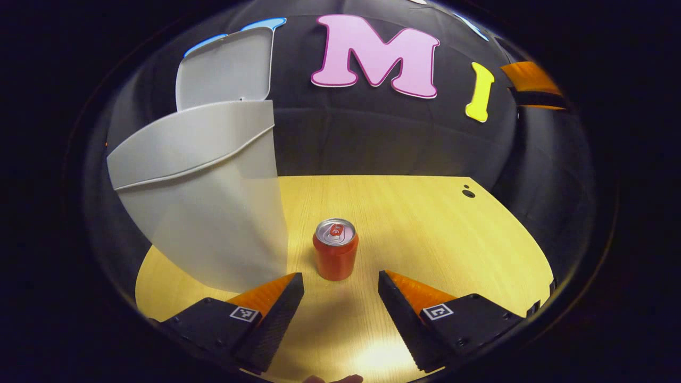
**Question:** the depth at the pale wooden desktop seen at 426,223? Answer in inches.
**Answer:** 15.5 in

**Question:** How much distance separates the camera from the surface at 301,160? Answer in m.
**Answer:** 0.539 m

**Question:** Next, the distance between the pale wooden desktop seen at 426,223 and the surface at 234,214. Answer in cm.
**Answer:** 41.5 cm

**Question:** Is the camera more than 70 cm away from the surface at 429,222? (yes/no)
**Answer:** no

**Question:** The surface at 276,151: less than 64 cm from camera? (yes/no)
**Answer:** yes

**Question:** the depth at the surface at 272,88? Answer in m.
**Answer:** 0.341 m

